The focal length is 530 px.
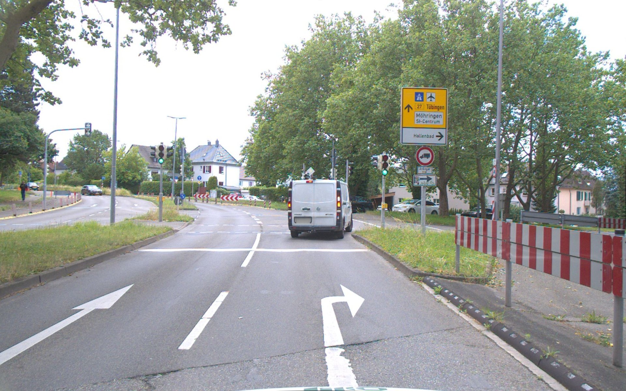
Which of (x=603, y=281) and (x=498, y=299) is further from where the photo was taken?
(x=498, y=299)

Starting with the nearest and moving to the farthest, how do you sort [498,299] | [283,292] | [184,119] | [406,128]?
[498,299], [283,292], [406,128], [184,119]

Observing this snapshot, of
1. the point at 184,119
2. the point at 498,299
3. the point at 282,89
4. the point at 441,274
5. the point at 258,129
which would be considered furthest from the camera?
the point at 258,129

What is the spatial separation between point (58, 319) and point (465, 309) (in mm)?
5263

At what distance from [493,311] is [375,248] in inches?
320

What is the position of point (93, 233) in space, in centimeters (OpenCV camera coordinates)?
(-663, 114, 1555)

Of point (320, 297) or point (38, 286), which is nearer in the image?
point (320, 297)

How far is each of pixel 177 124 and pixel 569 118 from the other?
3531 centimetres

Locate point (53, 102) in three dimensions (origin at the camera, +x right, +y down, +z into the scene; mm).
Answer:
(-5780, -1878, 11518)

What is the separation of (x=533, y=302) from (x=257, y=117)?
6147cm

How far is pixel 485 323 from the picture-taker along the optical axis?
6.33 meters

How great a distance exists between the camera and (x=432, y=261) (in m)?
10.2

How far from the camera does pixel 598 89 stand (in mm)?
45518

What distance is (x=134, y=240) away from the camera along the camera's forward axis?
1527cm

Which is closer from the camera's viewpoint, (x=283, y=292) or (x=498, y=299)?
(x=498, y=299)

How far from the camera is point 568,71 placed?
3876cm

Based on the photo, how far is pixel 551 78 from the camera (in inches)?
1583

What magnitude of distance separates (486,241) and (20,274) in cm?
764

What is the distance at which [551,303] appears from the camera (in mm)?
7765

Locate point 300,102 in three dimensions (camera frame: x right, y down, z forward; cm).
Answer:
(-176, -852, 5244)

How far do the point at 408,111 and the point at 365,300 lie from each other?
10055mm

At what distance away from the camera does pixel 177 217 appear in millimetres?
25666

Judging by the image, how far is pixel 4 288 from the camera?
7.83m
